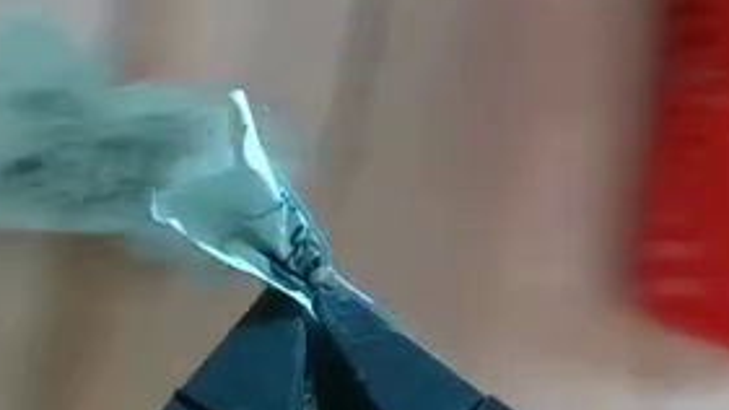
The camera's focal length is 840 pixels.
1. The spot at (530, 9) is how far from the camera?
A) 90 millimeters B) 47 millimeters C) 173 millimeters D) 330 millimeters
C) 173 millimeters
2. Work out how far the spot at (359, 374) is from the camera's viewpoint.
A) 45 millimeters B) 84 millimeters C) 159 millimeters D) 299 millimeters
B) 84 millimeters
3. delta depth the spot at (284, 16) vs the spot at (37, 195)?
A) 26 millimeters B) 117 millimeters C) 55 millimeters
A) 26 millimeters
